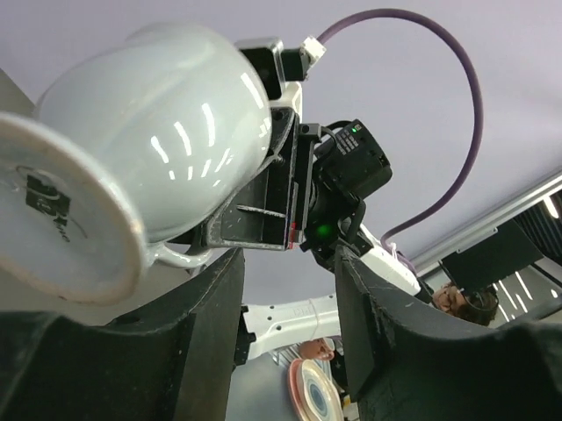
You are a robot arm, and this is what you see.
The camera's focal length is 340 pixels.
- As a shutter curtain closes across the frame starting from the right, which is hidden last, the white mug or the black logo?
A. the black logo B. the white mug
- A. the black logo
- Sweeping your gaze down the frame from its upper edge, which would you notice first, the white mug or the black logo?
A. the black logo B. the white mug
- B. the white mug
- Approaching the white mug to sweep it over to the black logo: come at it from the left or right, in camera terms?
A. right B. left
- A. right
